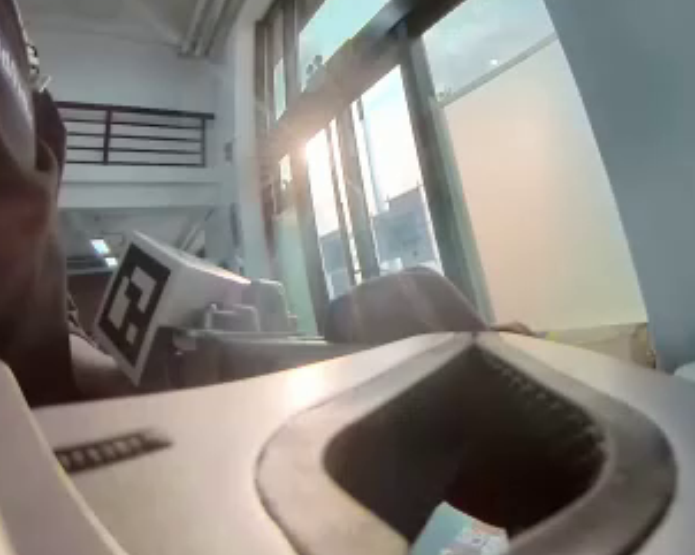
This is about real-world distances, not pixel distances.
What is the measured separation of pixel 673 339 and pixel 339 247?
86.19 inches

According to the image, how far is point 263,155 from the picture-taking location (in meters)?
3.745

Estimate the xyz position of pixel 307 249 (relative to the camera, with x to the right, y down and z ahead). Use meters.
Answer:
(-0.335, -0.221, 3.020)

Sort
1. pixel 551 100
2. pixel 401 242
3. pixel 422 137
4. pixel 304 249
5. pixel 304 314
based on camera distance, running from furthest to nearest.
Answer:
pixel 304 314 > pixel 304 249 > pixel 401 242 > pixel 422 137 > pixel 551 100

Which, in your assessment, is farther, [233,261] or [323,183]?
[233,261]

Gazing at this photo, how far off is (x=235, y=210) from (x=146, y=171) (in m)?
1.659

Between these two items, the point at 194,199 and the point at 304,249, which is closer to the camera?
the point at 304,249

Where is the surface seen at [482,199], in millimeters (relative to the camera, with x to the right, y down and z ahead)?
(623, -350, 1530)

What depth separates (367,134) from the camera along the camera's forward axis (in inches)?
86.96

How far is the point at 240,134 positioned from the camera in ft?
12.562

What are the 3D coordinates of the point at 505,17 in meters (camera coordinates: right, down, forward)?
(0.676, -1.191, 1.187)

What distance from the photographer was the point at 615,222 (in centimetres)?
100.9

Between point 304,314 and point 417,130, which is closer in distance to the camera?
point 417,130

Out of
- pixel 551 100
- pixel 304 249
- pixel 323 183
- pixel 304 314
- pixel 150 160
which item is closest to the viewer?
pixel 551 100

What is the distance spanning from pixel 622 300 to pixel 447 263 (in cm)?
86.8

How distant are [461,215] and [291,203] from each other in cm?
199.3

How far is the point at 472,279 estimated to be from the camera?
1.655 m

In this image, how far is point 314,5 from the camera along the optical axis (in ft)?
9.258

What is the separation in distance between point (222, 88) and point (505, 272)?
14.851 feet

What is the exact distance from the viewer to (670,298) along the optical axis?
2.240ft

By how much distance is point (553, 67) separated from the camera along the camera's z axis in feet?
3.445

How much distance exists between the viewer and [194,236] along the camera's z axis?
5.498 meters

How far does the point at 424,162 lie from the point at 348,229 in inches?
34.65
